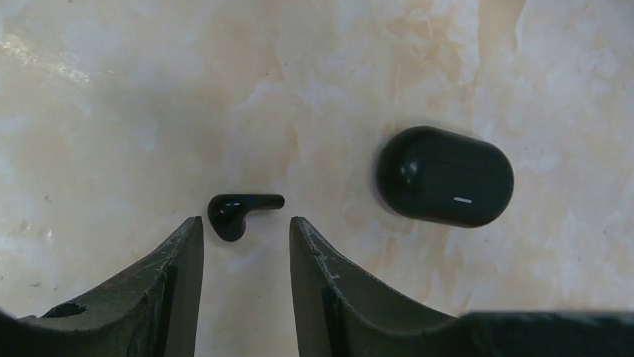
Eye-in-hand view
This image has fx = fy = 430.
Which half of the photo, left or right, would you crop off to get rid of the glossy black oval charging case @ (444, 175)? Right
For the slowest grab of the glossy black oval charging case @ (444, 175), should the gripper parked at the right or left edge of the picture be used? Left
